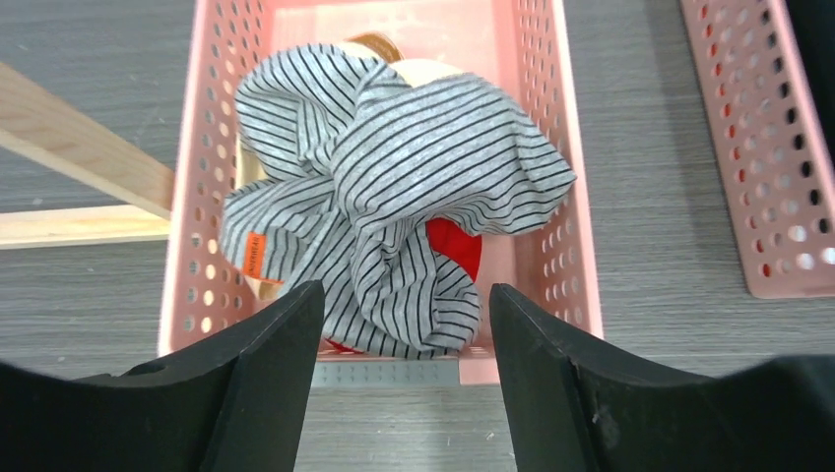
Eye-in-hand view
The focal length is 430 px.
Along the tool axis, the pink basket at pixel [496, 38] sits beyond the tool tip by 24.0 centimeters.
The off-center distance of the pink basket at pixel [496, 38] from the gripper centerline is 6.7 centimeters right.
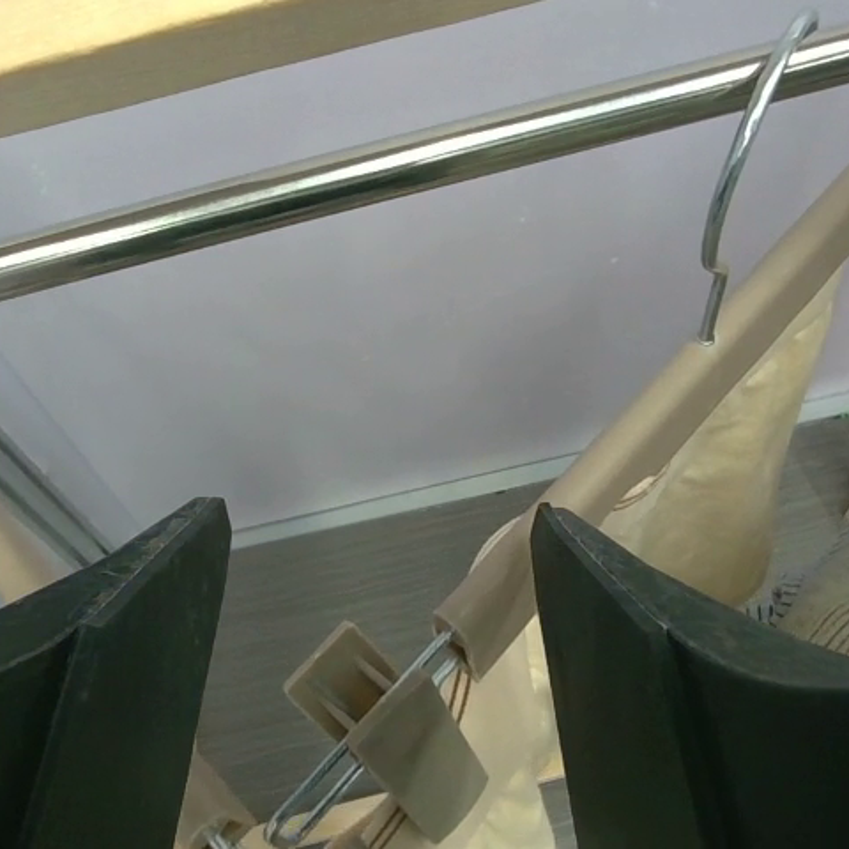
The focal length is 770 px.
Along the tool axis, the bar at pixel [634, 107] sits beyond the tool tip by 4.4 centimeters.
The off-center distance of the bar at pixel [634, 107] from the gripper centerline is 4.5 centimeters right.
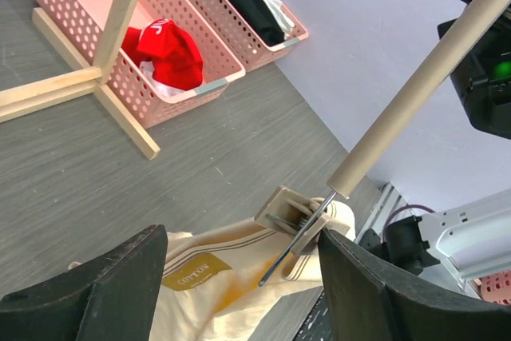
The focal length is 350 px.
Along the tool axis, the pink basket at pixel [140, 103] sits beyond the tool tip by 33.3 centimeters.
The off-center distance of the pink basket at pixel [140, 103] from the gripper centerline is 14.7 centimeters left.
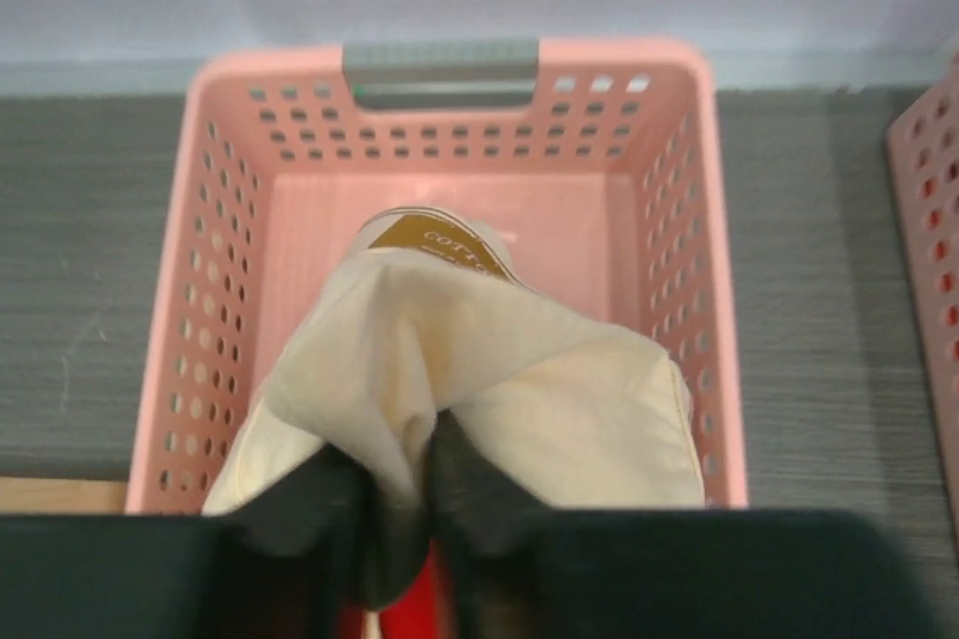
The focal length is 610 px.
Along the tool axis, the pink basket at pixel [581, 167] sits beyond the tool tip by 18.1 centimeters.
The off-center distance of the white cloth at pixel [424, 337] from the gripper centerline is 0.6 centimeters right.
